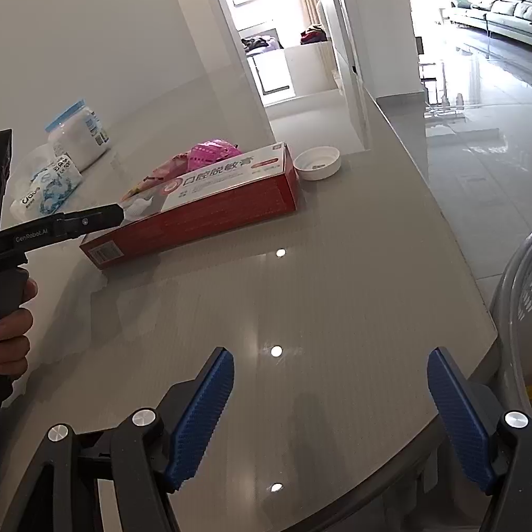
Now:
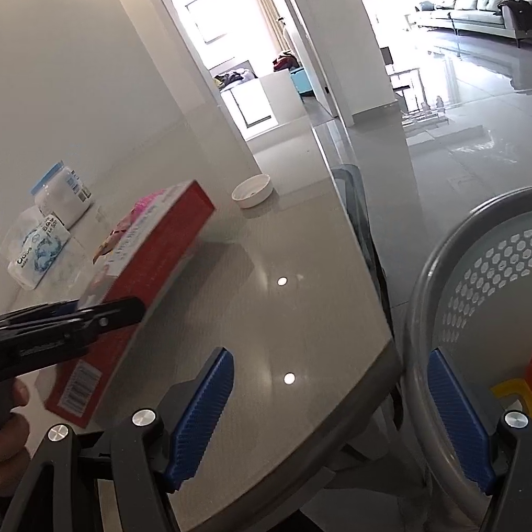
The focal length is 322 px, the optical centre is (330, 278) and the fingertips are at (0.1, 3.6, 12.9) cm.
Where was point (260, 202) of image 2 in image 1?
[326, 177]
